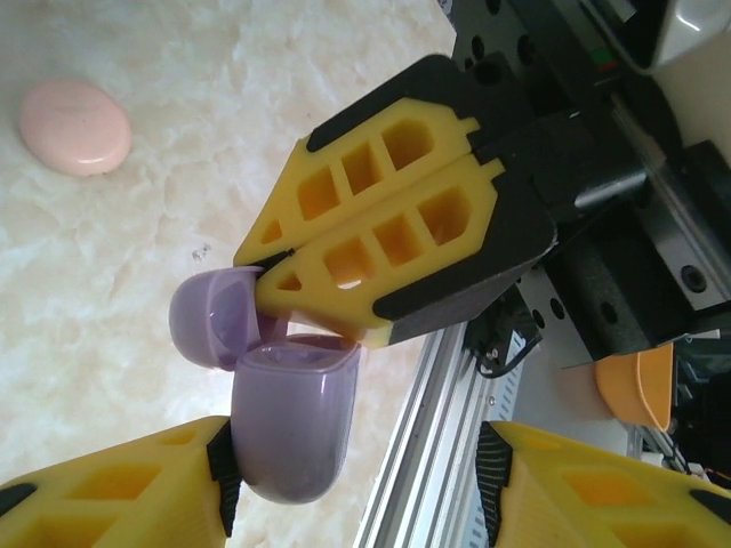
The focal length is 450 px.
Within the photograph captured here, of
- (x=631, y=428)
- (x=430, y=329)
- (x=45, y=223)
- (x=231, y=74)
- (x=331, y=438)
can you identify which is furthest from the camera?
(x=631, y=428)

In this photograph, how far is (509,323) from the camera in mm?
508

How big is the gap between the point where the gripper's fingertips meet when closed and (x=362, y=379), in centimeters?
26.7

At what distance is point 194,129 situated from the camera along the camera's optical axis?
287 millimetres

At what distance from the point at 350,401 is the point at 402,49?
455 mm

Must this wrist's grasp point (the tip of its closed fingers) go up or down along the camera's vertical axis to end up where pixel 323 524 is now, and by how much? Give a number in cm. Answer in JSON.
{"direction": "down", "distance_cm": 13.9}

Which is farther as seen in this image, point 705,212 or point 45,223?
point 45,223

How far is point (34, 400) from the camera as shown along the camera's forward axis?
0.693ft

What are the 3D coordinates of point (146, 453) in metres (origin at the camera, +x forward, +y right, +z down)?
(0.076, -0.036, 0.030)

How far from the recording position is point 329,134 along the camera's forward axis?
10.6cm

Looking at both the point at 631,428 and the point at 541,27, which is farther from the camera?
the point at 631,428

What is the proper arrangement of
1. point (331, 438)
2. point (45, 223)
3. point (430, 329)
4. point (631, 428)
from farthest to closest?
point (631, 428)
point (45, 223)
point (430, 329)
point (331, 438)

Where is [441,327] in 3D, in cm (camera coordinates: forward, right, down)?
(12.0, 2.2, 1.3)

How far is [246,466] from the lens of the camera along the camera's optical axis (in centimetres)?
8.3

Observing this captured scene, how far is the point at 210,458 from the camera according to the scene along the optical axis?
8.2cm

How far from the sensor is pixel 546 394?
22.51 inches

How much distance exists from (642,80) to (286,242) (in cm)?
8.2

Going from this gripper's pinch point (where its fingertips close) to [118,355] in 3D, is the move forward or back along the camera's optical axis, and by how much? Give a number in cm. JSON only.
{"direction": "forward", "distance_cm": 14.5}

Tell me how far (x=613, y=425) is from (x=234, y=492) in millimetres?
793

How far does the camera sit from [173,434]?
0.271ft

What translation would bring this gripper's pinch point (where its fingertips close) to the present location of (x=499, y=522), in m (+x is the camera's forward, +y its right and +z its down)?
(-0.003, 0.028, 0.016)

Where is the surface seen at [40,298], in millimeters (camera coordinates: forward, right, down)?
(218, -156, 10)

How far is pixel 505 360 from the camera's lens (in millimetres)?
494

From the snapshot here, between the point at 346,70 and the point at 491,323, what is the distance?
0.291 meters

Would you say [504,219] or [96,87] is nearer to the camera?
[504,219]

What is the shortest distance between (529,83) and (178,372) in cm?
23.6

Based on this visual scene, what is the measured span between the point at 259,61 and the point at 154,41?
78 mm
